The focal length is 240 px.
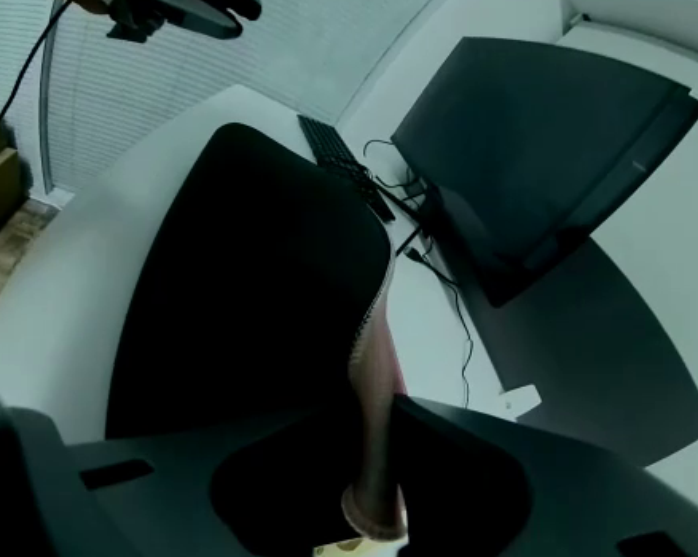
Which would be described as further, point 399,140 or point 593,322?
point 399,140

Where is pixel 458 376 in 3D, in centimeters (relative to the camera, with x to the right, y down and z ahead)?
(15.4, 14.1, 30.8)

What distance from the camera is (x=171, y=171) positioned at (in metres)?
0.268

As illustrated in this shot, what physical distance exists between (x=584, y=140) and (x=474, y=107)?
0.845 ft

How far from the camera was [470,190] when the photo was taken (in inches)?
13.91

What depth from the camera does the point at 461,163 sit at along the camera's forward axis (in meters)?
0.385

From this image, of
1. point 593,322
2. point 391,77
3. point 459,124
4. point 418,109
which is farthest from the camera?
point 391,77

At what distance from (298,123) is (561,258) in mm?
719

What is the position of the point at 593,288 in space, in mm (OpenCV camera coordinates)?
(344, 13, 242)

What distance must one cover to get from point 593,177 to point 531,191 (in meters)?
0.082

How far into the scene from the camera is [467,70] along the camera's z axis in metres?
0.409

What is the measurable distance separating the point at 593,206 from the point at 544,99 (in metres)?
0.203

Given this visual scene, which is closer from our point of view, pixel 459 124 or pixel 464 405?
pixel 464 405

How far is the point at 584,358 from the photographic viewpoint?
0.232m

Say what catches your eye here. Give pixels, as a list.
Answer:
- mat (250, 293)

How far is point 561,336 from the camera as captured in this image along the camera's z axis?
270mm

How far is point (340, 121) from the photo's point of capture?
0.767 m

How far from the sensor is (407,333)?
316 millimetres
